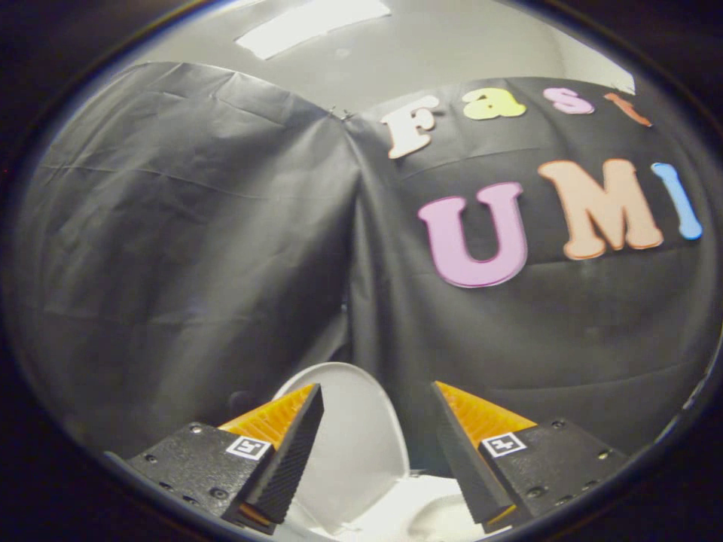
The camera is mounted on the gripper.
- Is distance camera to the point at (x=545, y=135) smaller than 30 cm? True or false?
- false
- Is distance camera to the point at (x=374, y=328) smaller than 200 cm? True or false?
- true
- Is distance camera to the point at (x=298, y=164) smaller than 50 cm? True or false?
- false
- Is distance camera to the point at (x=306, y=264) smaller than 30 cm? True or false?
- false
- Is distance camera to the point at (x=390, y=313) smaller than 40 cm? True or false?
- false
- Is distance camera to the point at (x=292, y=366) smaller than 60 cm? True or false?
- true
